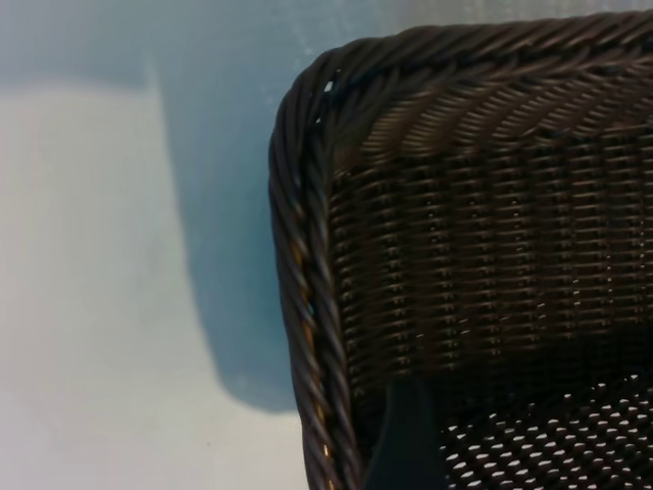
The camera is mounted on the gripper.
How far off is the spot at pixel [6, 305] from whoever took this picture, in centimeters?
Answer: Depth: 15.6 cm.
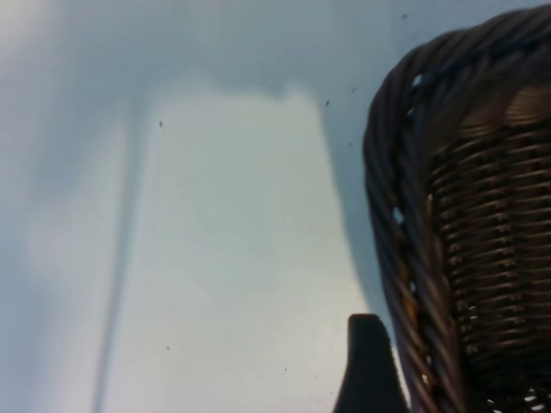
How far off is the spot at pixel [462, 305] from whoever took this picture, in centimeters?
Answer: Depth: 18.6 cm.
